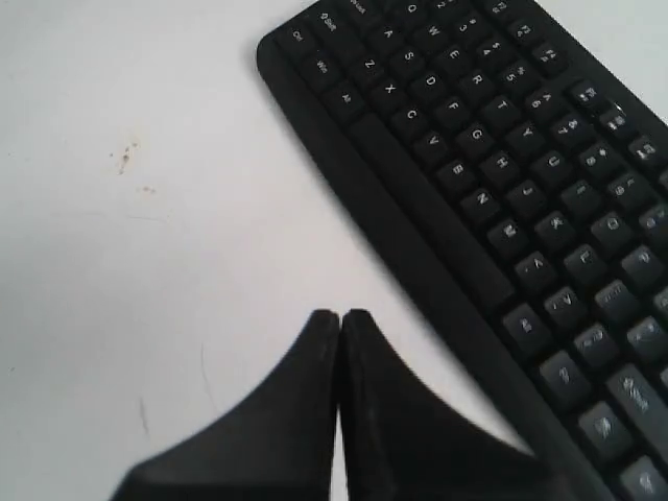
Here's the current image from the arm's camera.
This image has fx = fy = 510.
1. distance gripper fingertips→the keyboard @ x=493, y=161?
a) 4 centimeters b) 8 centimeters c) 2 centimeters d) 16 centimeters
d
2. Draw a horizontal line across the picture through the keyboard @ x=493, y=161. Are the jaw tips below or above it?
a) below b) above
a
